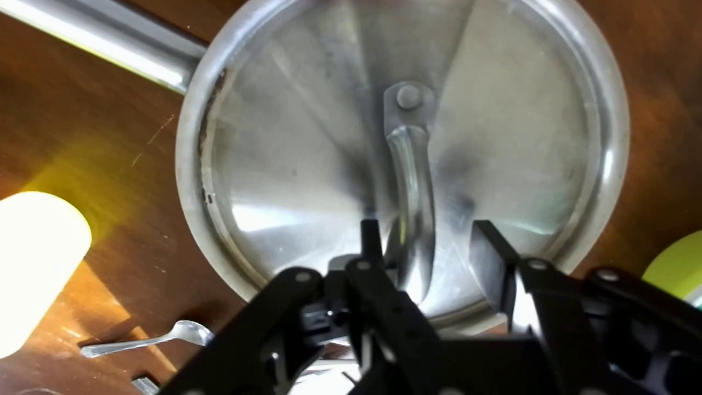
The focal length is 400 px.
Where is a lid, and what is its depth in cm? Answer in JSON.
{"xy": [527, 129], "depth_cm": 16.5}
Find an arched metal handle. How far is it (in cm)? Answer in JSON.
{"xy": [408, 100], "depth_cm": 15.1}
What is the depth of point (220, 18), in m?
0.224
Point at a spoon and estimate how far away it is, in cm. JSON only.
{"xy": [188, 331], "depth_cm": 33.1}
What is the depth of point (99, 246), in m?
0.298
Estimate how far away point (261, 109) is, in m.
0.162
